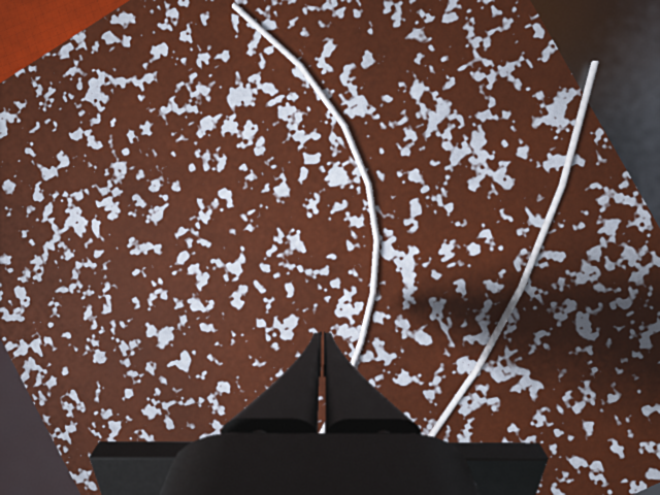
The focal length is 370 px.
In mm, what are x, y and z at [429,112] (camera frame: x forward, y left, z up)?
(201, -54, 72)

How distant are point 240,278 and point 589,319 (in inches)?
7.41

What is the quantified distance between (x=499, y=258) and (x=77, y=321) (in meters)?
0.243

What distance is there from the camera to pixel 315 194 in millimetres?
207

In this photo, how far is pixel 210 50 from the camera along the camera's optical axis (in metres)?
0.210

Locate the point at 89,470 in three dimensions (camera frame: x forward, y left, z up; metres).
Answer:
(0.221, 0.142, -0.132)

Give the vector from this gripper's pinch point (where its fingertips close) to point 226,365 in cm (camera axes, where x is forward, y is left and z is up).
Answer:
(4.4, 5.6, -2.6)

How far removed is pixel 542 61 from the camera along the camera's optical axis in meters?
0.196

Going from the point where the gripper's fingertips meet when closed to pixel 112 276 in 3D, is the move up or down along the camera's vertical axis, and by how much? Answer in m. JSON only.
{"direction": "up", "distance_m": 0.024}

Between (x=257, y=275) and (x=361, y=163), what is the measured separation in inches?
3.34

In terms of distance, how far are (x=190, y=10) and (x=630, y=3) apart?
23.4 cm

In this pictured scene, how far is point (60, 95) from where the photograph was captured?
218mm

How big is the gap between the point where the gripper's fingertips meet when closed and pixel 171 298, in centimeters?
9.9

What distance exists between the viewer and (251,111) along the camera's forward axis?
0.686 feet

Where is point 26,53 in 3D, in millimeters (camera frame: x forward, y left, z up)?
(1110, 902, 577)

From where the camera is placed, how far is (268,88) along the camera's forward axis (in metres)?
0.208

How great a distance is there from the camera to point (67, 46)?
21.7cm

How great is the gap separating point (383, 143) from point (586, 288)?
0.131m

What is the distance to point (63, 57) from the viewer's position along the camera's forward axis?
218 mm

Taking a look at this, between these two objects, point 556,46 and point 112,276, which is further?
point 112,276

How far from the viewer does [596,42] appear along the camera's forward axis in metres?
0.194

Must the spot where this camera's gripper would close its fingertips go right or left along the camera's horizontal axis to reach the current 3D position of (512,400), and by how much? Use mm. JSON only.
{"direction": "right", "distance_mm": 101}

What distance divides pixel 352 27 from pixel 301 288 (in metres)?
0.146
